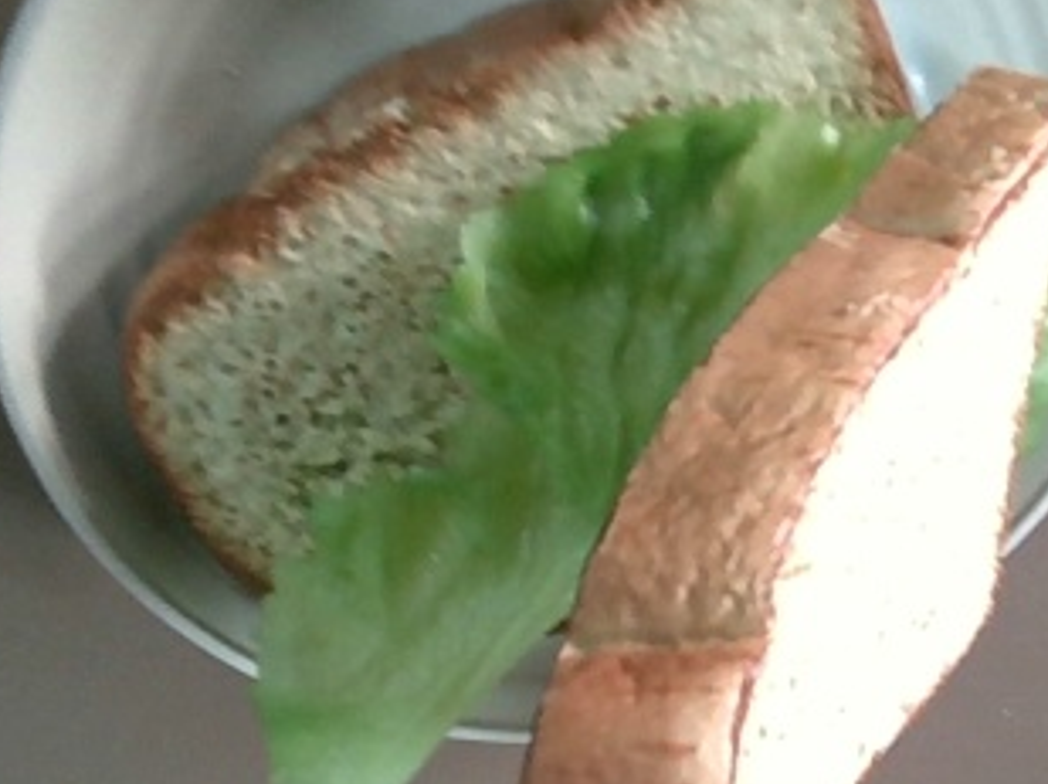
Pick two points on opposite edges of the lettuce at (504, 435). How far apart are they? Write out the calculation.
Actual size: about 11.8 cm
Edge pixels: (271, 765), (743, 101)
Size in pixels = sqrt((743 - 271)^2 + (765 - 101)^2) = 815 px
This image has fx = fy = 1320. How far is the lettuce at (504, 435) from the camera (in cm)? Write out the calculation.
Depth = focal length * actual size / size in pixels = 1320 * 11.8 / 815 = 19.1 cm
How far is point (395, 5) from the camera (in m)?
0.198
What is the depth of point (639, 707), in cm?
10.8
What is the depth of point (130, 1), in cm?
17.9
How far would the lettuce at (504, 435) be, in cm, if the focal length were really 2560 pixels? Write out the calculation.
Depth = focal length * actual size / size in pixels = 2560 * 11.8 / 815 = 37.1 cm
